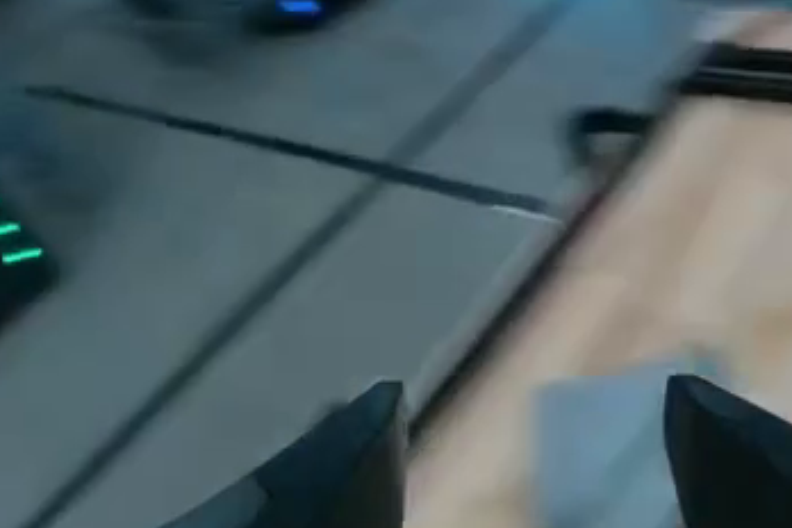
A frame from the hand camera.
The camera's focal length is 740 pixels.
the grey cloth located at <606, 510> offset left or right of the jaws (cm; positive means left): -8.9
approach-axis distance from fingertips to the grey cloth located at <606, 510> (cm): 34.1
